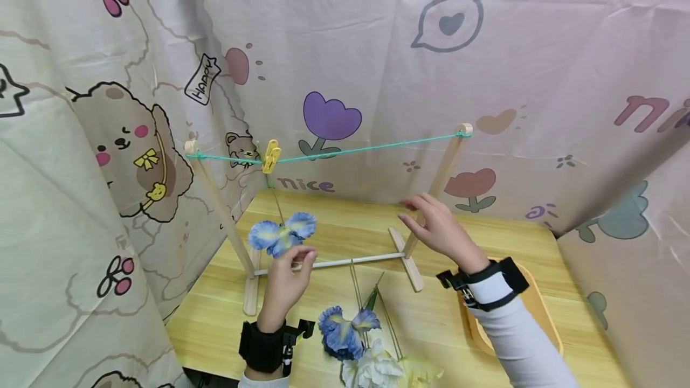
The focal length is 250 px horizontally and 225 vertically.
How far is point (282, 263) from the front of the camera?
0.381m

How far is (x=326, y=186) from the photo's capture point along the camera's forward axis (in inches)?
33.50

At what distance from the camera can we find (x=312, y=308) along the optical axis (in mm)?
600

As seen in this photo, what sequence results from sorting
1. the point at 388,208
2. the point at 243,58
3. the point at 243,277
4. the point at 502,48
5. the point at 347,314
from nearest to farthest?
the point at 502,48, the point at 243,58, the point at 347,314, the point at 243,277, the point at 388,208

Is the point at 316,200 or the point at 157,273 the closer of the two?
the point at 157,273

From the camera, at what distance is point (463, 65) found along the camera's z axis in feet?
1.516

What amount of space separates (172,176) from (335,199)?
0.497 metres

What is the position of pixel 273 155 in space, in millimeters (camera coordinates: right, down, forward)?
(-96, -61, 345)

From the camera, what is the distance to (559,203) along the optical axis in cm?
72.9

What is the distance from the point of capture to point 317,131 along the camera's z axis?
64.1 cm

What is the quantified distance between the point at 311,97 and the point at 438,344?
66.8 cm

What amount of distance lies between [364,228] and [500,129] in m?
0.468

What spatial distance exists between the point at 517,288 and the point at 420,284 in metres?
0.339

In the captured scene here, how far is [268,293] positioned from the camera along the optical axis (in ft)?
1.220

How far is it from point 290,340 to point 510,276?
32.8cm

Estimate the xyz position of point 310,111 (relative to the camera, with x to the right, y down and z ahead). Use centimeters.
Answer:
(-7.6, -22.3, 59.9)

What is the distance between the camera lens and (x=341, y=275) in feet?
2.138

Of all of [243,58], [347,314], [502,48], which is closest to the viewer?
[502,48]

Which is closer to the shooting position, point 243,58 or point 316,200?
point 243,58

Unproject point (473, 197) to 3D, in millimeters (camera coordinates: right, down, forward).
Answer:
(407, 10, 761)

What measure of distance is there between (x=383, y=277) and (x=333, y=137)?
435 mm

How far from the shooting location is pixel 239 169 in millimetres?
780

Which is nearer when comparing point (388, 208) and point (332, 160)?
point (332, 160)
